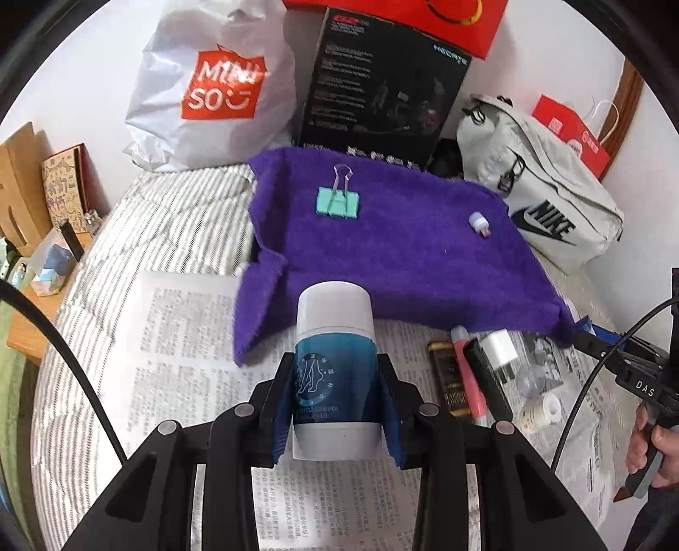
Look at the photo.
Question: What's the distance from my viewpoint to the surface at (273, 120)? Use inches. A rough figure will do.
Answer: Around 11 in.

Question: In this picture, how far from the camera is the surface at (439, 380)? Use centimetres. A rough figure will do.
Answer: Around 17 cm.

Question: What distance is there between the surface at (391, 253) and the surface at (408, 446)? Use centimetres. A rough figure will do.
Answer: Around 20 cm.

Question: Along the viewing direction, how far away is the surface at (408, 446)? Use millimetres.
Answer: Around 65 mm.

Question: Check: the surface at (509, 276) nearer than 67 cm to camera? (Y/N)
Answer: Y.

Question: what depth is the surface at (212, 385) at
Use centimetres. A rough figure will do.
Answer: Around 15 cm.

